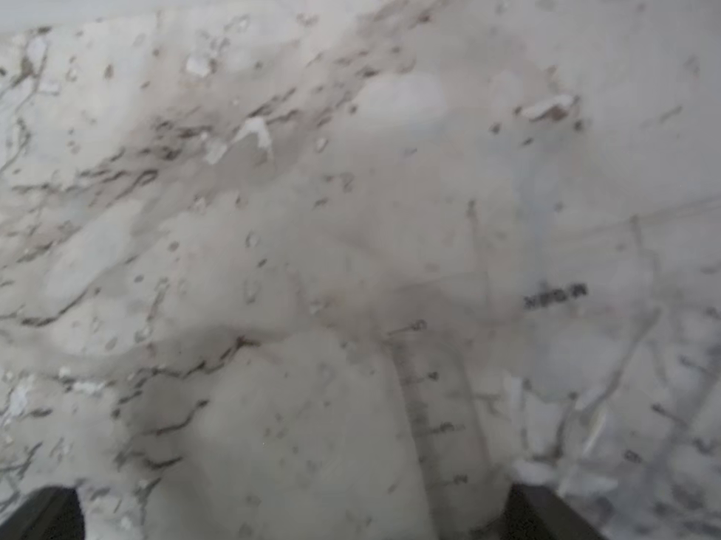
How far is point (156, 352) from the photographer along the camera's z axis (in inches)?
4.21

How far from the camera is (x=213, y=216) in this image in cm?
10.6

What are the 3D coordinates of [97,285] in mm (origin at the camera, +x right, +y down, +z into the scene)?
(-61, 3, 106)

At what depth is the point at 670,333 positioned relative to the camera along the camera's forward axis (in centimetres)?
10.7

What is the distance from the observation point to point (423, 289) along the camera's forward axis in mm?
107

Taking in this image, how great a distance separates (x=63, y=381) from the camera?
0.107m

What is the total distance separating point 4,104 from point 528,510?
0.137 metres

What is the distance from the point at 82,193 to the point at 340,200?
0.060 metres

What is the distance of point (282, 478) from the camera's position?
10.8cm

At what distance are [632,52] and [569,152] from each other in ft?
0.071

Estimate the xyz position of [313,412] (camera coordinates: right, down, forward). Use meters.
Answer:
(-0.011, 0.028, 0.108)

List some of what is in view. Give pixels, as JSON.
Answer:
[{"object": "clear set square", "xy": [640, 351]}]

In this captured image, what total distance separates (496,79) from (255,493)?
0.096 m

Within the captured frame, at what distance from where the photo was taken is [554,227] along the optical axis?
0.107 metres

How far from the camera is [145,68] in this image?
0.105 metres
